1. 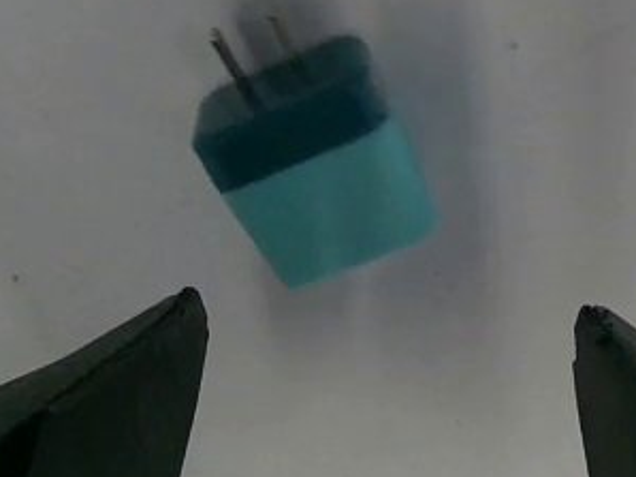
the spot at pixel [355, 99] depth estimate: 17.2 cm
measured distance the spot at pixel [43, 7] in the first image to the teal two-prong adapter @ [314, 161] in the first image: 6.9 cm
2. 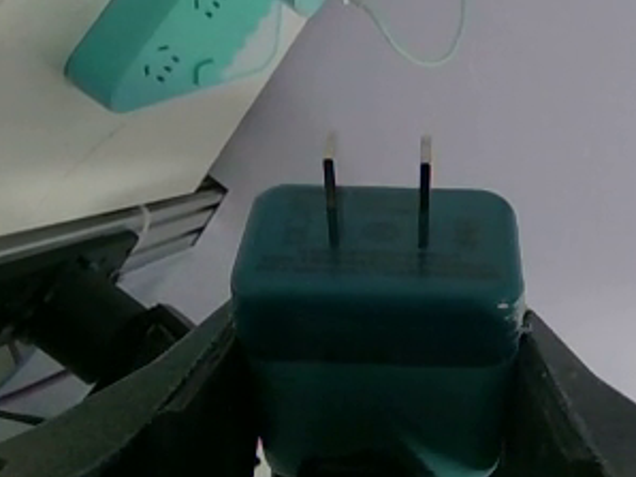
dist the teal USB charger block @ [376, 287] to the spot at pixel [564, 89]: 70.3 cm
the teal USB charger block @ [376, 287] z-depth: 11.1 cm
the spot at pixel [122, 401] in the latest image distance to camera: 9.9 cm
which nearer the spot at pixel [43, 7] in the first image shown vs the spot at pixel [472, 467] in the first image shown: The spot at pixel [43, 7] in the first image shown
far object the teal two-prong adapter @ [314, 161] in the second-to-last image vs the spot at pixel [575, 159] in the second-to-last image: The spot at pixel [575, 159] in the second-to-last image
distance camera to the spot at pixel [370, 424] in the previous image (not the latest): 25.8 cm
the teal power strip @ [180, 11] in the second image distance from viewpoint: 42.2 cm
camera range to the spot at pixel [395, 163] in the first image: 17.8 cm
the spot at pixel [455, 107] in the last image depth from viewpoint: 78.8 cm
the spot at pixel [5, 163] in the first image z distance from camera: 20.8 cm
